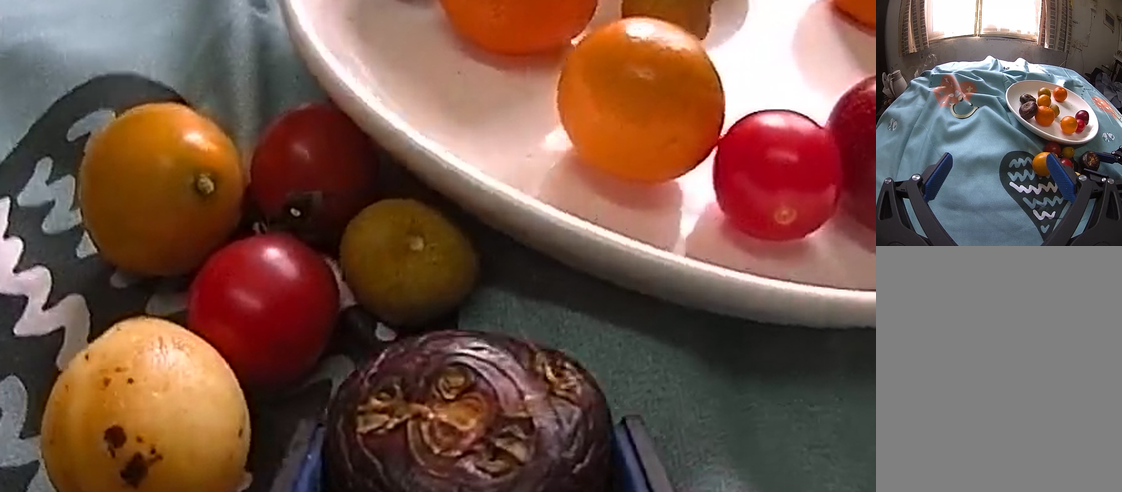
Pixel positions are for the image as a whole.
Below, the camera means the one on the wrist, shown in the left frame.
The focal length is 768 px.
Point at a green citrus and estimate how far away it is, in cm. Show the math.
Position in the image: (410, 262)
Edge pixels: (358, 215), (454, 311)
Size in the image = sqrt((454 - 358)**2 + (311 - 215)**2) = 136 px
Real size ~ 2.7 cm
Distance = focal length * real size / size in the image = 768 * 2.7 / 136 = 15.2 cm
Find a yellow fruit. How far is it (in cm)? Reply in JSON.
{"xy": [146, 445], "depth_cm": 10.7}
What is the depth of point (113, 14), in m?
0.23
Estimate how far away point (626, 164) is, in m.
0.17
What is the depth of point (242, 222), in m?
0.16
